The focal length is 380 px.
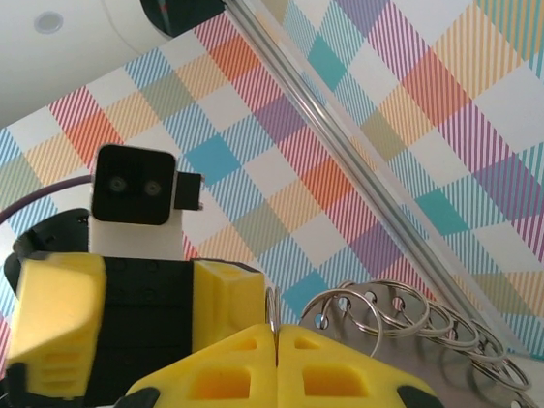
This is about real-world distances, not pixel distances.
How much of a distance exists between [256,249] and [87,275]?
2.154ft

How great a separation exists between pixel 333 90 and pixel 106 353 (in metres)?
0.680

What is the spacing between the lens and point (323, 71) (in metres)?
0.742

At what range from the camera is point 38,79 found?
2.073m

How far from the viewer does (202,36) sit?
0.844 meters

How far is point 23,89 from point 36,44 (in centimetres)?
30.1

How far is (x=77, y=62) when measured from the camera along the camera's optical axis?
6.968 ft

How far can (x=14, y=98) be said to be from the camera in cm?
207.5

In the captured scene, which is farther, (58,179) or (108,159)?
(58,179)

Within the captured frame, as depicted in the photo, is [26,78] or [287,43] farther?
[26,78]

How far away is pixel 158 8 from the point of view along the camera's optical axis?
1.994 metres

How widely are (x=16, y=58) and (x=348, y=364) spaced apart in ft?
7.768

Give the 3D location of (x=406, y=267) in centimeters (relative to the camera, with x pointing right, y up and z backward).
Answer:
(28.3, -13.4, -80.2)

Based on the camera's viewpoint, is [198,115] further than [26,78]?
No

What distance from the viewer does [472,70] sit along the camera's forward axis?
1.528 ft

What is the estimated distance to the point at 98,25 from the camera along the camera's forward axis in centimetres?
200.7

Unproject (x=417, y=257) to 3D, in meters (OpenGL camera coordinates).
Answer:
(0.304, -0.112, -0.793)

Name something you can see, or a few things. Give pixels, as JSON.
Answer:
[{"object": "keyring", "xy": [406, 306]}]
